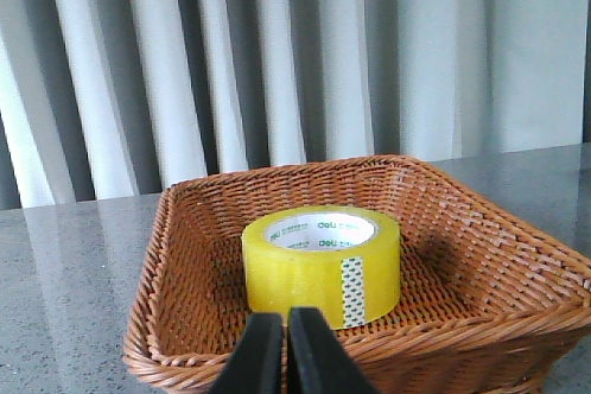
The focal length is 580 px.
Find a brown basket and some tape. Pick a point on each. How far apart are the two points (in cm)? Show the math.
Brown basket: pixel (499, 299), depth ≈ 36.4 cm
Tape: pixel (330, 258), depth ≈ 35.9 cm
Difference across the image ≈ 10.8 cm
Depth difference = 36.4 - 35.9 = 0.5 cm
Distance = sqrt(difference across the image^2 + depth difference^2) = sqrt(10.8^2 + 0.5^2) = 10.8 cm
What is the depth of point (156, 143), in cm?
78.4
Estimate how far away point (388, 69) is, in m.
0.78
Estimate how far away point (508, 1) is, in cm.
74.2
